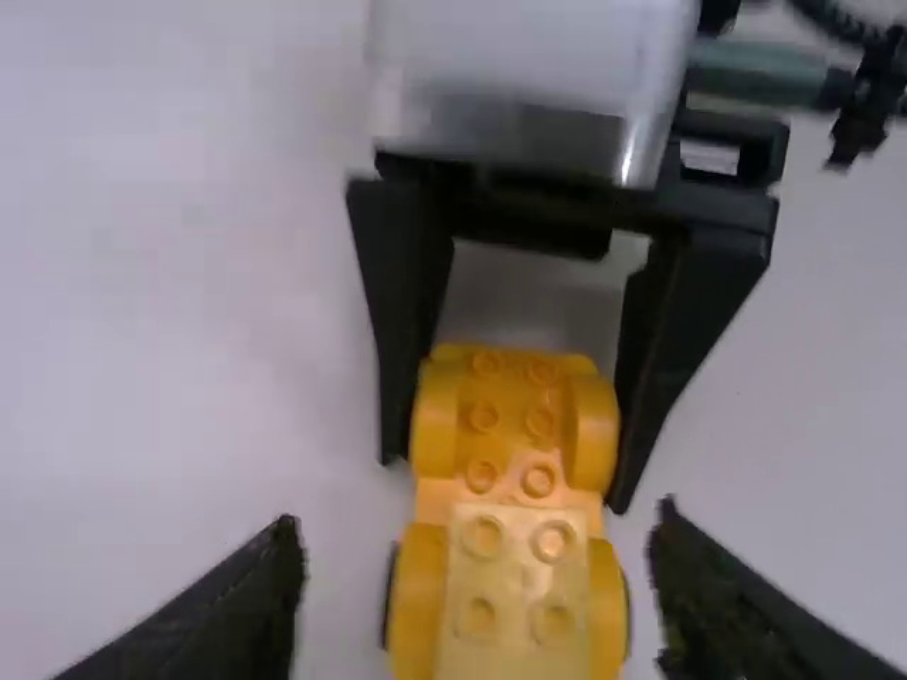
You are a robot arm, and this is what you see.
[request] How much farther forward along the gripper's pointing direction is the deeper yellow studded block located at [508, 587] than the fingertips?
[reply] 0.6 in
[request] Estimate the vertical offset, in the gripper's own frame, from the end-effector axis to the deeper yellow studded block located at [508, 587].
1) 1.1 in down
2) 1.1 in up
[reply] 1
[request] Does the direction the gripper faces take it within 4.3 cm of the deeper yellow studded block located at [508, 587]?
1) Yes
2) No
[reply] 1
